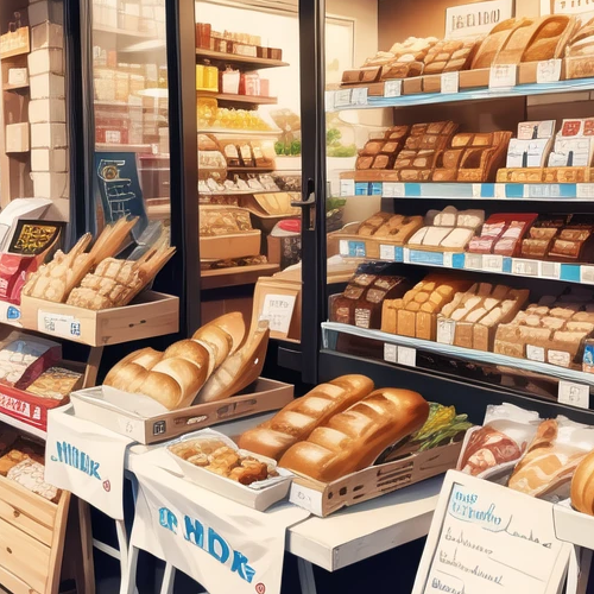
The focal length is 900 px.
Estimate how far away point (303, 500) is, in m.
2.501
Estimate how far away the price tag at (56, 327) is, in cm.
383.0
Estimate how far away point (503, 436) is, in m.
2.549
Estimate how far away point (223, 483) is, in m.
2.541
